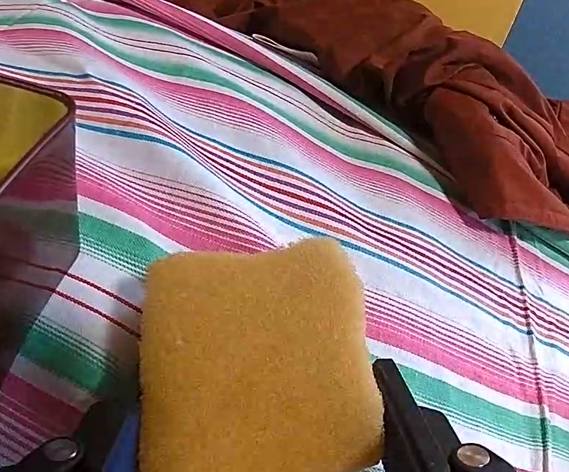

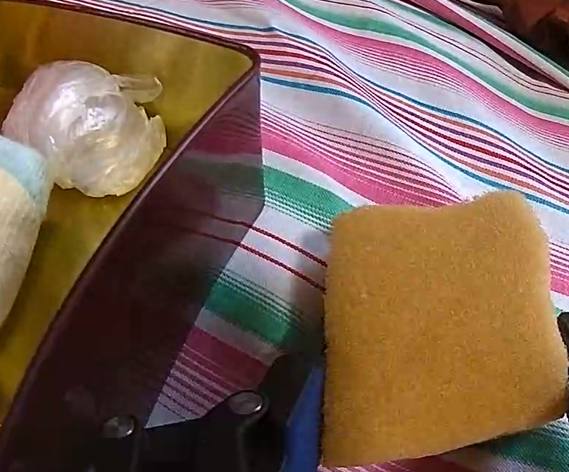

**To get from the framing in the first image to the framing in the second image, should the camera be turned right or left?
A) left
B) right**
A

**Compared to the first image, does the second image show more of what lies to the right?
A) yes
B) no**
B

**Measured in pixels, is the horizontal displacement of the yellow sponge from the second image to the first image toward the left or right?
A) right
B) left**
B

